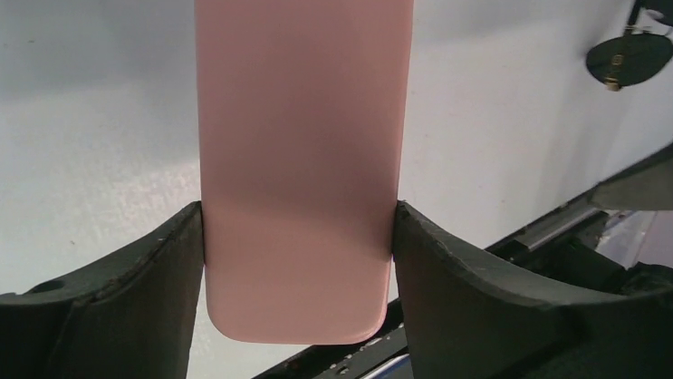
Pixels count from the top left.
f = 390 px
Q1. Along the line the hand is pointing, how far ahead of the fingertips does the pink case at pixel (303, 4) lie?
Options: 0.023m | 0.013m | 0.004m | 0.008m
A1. 0.023m

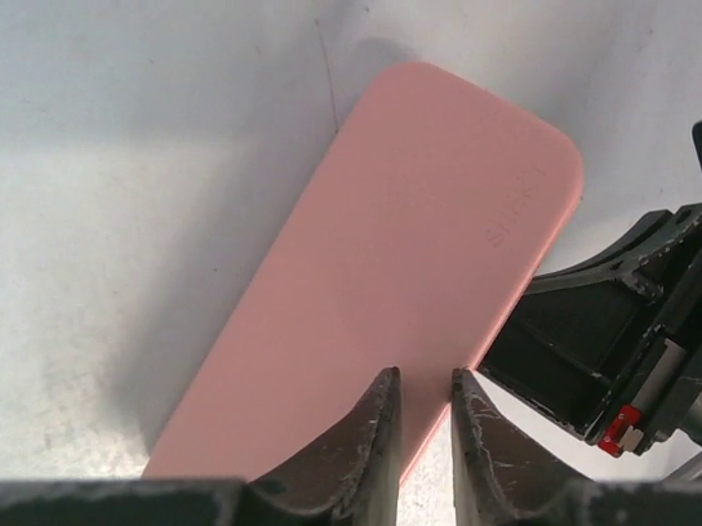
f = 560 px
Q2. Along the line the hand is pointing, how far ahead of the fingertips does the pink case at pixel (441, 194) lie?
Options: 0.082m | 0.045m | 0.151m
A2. 0.045m

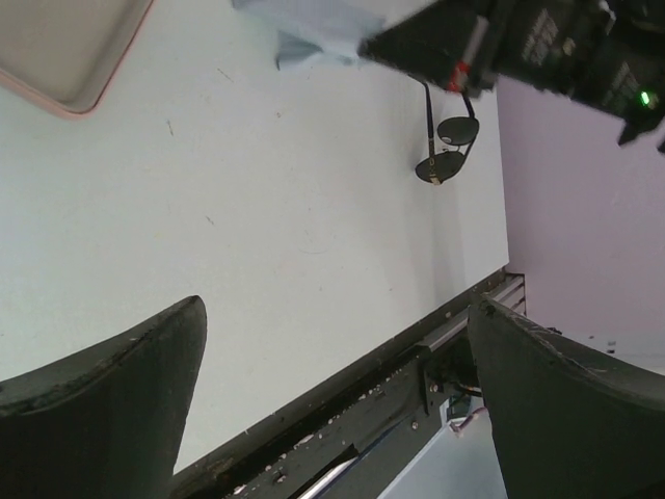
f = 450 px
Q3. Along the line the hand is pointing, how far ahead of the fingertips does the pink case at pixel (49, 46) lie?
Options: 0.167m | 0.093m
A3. 0.167m

